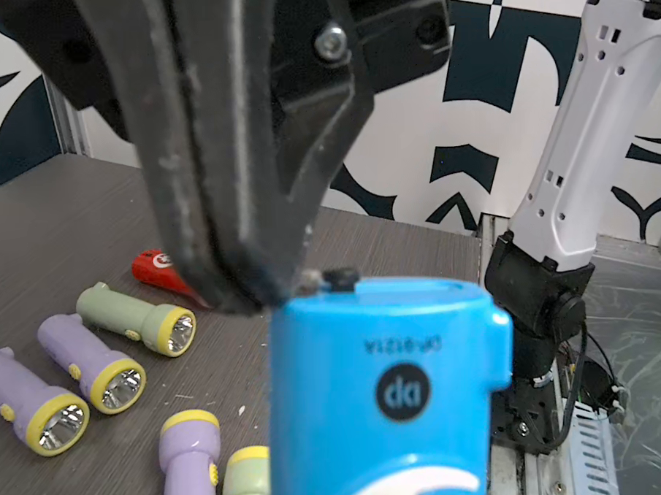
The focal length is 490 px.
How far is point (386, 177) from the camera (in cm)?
80.9
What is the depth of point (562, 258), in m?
0.402
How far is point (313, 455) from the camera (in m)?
0.068
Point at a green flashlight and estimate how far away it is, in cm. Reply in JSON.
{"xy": [157, 325], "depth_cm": 47.5}
